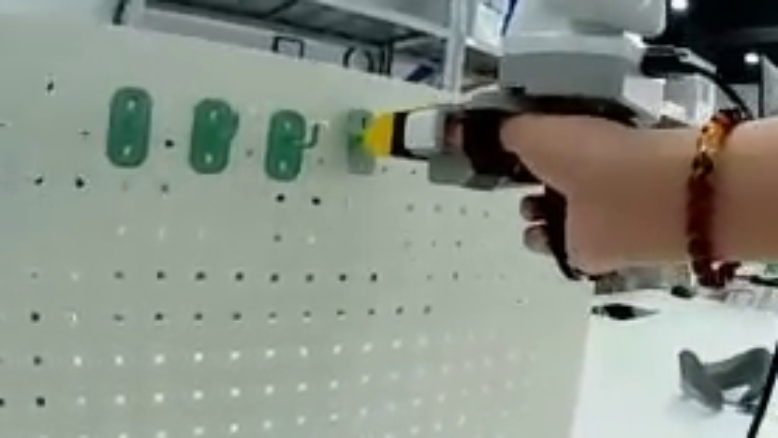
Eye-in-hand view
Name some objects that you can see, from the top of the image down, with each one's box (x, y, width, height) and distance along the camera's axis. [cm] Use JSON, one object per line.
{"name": "green oval plastic part", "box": [107, 87, 45, 81], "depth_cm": 30.4}
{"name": "green oval plastic part", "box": [188, 98, 51, 76], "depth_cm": 33.7}
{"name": "green oval plastic part", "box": [264, 109, 56, 73], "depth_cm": 37.0}
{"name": "beaded bracelet", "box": [685, 109, 54, 180], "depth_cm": 21.3}
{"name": "dark gray plastic stand", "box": [677, 348, 95, 62], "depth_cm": 83.2}

